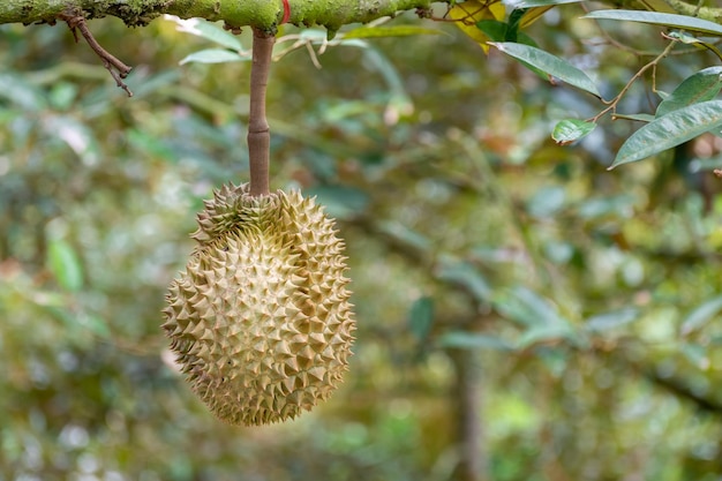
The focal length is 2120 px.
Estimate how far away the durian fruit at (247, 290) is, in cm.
204.7
